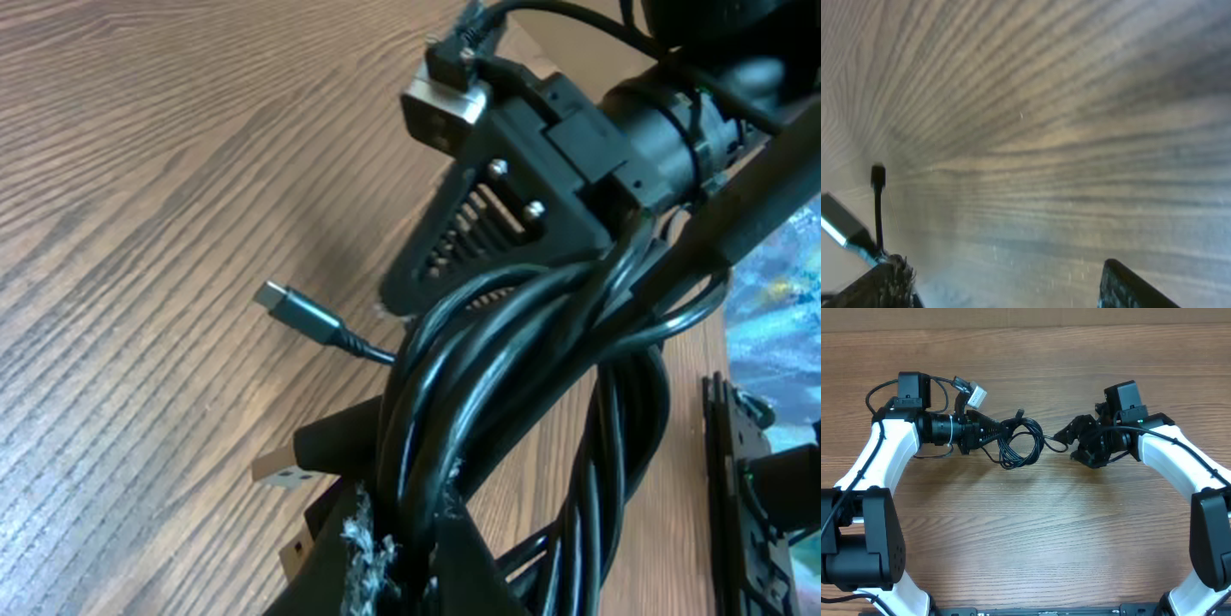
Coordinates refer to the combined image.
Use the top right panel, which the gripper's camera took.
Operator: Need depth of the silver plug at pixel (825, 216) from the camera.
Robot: 0.196 metres
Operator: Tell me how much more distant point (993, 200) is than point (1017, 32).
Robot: 0.081 metres
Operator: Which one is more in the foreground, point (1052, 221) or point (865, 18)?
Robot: point (1052, 221)
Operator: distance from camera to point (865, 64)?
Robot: 0.266 metres
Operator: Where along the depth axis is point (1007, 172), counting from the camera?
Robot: 0.202 metres
